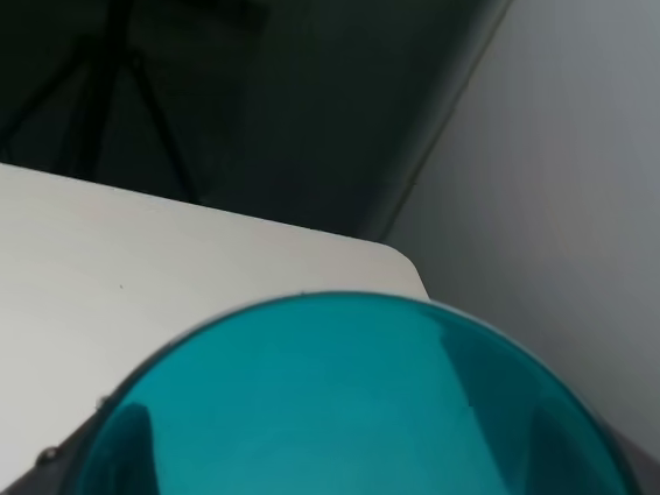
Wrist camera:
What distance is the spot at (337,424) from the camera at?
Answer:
127 mm.
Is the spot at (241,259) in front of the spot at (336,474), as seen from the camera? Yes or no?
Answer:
No.
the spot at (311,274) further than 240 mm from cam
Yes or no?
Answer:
Yes.
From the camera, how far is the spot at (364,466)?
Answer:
130 mm.
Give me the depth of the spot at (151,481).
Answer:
112 mm.
